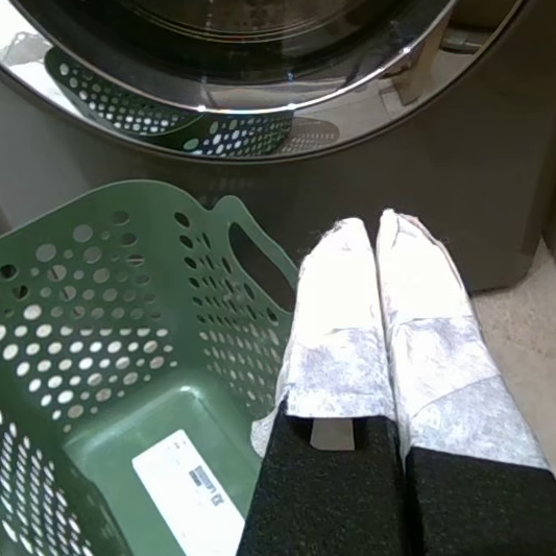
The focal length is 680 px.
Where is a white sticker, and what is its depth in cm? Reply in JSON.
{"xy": [192, 501], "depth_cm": 73.3}
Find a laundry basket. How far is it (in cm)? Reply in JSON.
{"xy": [94, 332], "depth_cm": 72.1}
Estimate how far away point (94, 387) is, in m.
0.763
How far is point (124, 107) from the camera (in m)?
0.612
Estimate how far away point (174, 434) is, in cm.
78.6
